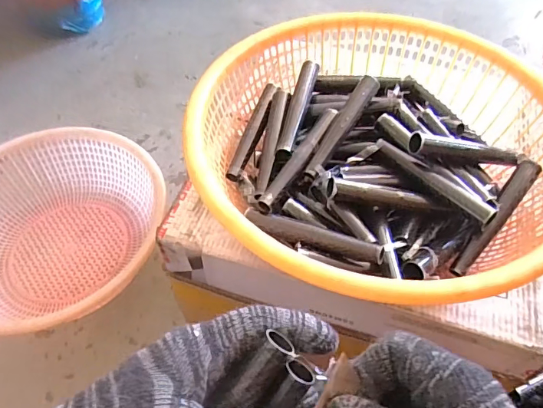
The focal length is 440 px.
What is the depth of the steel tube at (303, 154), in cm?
49.5
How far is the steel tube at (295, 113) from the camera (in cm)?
53.7
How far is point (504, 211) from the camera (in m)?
0.457
